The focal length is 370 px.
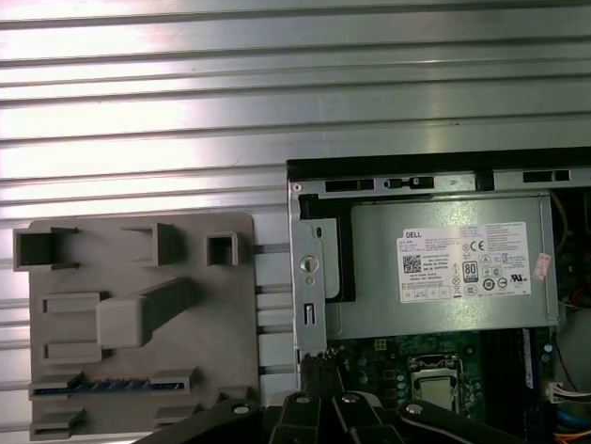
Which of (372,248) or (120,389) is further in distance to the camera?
(120,389)

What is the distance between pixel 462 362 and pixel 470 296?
0.176 meters

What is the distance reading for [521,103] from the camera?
37.9cm

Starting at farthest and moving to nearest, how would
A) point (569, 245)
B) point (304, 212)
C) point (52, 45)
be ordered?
point (52, 45), point (569, 245), point (304, 212)

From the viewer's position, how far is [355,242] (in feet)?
0.696

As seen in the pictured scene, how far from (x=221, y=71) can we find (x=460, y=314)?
312 millimetres

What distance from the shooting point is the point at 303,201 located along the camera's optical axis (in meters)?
0.203

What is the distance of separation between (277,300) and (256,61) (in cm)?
24.0

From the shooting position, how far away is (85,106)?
0.372 m

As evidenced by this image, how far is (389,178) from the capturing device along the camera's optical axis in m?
0.205

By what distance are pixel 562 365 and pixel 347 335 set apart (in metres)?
0.276

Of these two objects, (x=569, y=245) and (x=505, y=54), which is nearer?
(x=569, y=245)

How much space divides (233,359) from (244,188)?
6.59 inches

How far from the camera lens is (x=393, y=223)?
0.700 feet

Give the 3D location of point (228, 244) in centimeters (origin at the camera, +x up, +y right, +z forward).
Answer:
(-2.1, -6.3, 35.1)

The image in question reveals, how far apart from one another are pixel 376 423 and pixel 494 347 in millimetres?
314

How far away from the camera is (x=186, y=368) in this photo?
0.355 m

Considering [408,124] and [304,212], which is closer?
[304,212]

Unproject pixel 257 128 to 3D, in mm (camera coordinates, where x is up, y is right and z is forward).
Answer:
(93, -38, 373)

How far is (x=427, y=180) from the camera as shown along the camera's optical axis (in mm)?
205

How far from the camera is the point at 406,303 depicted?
8.36 inches

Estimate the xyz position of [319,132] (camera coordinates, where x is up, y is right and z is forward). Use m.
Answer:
(0.090, 0.025, 0.374)

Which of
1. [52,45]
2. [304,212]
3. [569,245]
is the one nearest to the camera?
[304,212]
